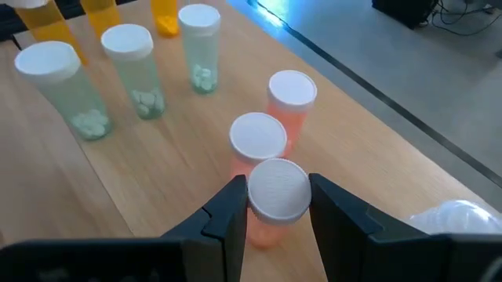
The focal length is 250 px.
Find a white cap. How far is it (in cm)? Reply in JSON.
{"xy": [48, 62], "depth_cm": 12.7}
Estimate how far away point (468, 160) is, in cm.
149.5
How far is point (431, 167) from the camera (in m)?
0.191
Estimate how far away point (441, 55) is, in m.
2.076
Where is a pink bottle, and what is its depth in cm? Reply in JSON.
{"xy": [292, 86], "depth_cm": 13.6}
